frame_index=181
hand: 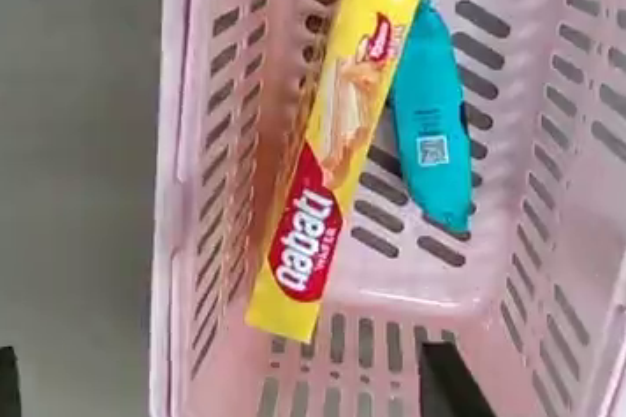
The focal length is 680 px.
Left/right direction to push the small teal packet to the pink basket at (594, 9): right.
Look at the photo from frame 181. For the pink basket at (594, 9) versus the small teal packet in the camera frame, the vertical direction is up.
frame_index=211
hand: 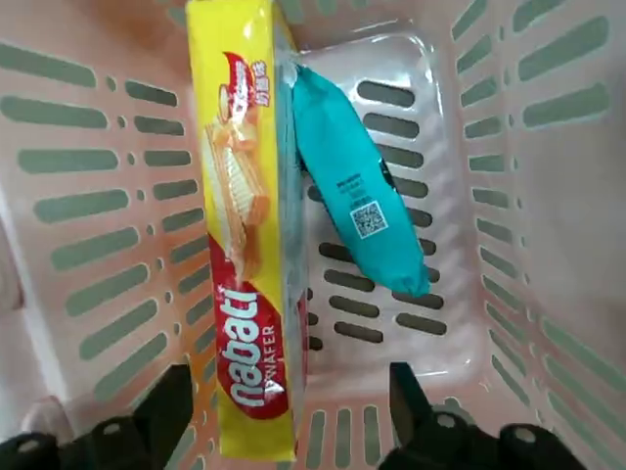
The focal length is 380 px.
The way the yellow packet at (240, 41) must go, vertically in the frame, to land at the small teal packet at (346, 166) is down.
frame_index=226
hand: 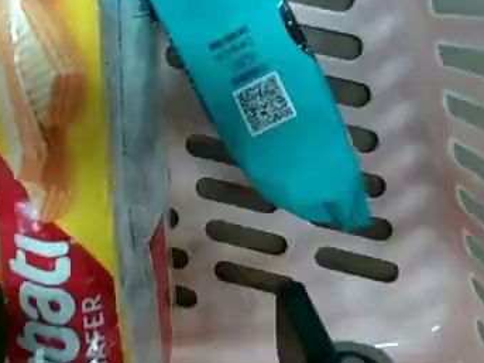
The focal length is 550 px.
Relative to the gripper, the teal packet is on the right.
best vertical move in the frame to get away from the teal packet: down
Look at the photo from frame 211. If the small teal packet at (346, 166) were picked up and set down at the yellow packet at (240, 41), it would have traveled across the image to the left.
